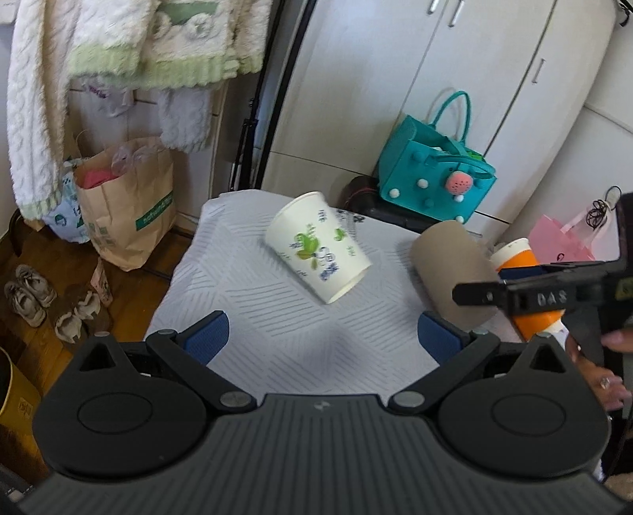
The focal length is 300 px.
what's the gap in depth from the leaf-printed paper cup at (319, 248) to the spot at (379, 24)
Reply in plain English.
35.5cm.

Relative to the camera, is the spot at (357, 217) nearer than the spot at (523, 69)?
yes

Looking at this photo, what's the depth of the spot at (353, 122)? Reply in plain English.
The depth is 77.5cm.

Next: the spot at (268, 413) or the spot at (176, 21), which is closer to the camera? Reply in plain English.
The spot at (268, 413) is in front.

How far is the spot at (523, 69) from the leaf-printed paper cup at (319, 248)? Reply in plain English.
93.4cm or so.

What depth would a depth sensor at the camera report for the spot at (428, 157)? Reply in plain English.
64.7cm.

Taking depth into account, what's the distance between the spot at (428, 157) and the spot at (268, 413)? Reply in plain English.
Best guess: 69.5cm.

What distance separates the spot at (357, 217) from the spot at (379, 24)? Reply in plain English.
Just about 58.2cm.

